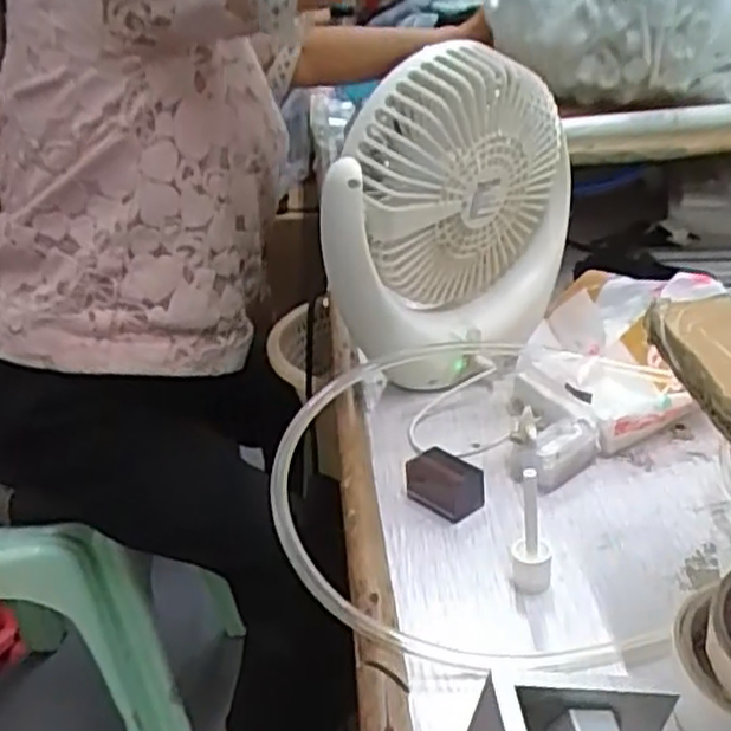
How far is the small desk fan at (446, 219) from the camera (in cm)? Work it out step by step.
Opposite edges: (448, 41), (448, 342)
True size ~ 19.8 cm
Size in pixels = 342 - 41 = 301 px
Focal length ~ 850 px
Depth = focal length * true size / size in pixels = 850 * 19.8 / 301 = 55.9 cm
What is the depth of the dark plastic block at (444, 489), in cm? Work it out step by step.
Opposite edges: (407, 461), (483, 506)
True size ~ 4.9 cm
Size in pixels = sqrt((483 - 407)**2 + (506 - 461)**2) = 88 px
Depth = focal length * true size / size in pixels = 850 * 4.9 / 88 = 47.3 cm
